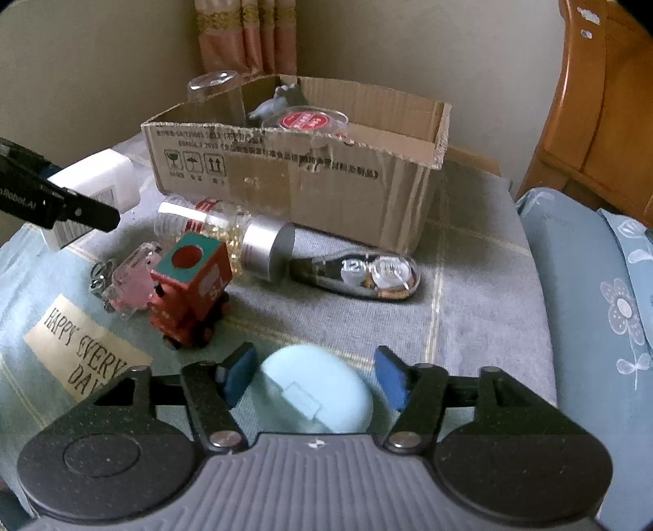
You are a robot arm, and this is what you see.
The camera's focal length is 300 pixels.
<question>Judge whether the pink keychain seen at x=129, y=286 lies more than 7.5cm away from the camera. Return JSON.</question>
<answer>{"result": true}</answer>
<question>Can you tell how far the surface at x=304, y=383 is from the camera (cm)? Return JSON.</question>
<answer>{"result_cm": 12.4}</answer>
<question>Report the depth value at the light blue oval case seen at x=316, y=390. I need it in cm. Return JSON.</question>
<answer>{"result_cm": 12.2}</answer>
<question>Need depth of the cardboard box seen at x=294, y=180 from the camera. I need it in cm. Return JSON.</question>
<answer>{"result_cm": 20.5}</answer>
<question>What is the distance between the camera and the red toy train seen at x=190, y=286 (cm)? Return JSON.</question>
<answer>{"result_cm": 13.7}</answer>
<question>Order the surface at x=325, y=476 and the correction tape seen at x=363, y=276 by distance to the camera: which is closest? Return JSON.</question>
<answer>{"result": "surface at x=325, y=476"}</answer>
<question>How much distance separates the camera from the surface at x=314, y=94 (cm)? Return JSON.</question>
<answer>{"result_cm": 37.8}</answer>
